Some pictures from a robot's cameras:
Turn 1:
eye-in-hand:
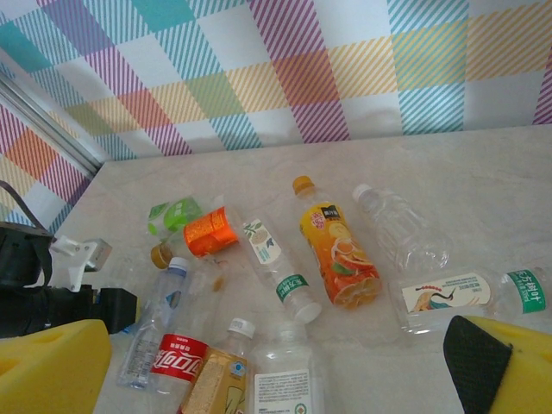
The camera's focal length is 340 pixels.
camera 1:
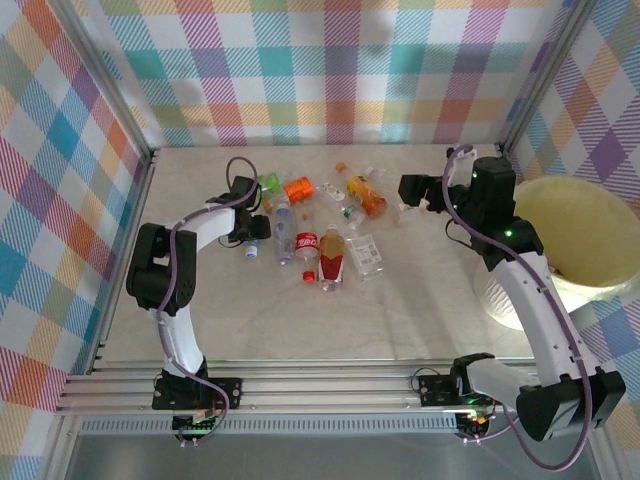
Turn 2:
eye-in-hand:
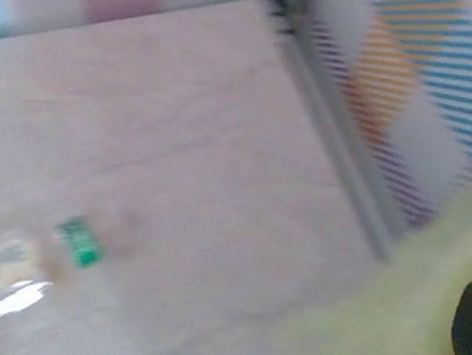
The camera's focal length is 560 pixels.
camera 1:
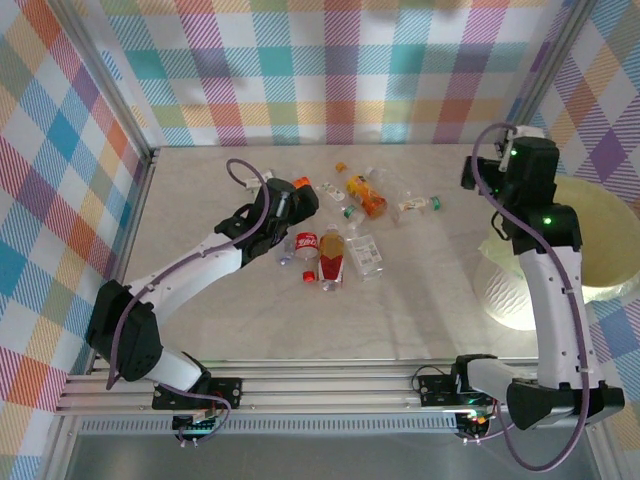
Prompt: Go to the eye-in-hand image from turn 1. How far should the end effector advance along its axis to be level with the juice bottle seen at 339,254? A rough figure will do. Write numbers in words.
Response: twenty-six centimetres

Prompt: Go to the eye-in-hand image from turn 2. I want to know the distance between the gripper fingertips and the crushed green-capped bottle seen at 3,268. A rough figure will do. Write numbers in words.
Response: thirty-five centimetres

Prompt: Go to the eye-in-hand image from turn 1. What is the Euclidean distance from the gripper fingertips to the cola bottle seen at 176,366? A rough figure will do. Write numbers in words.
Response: thirty-five centimetres

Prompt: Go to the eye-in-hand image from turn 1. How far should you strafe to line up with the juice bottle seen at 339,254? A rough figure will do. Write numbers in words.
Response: eight centimetres right

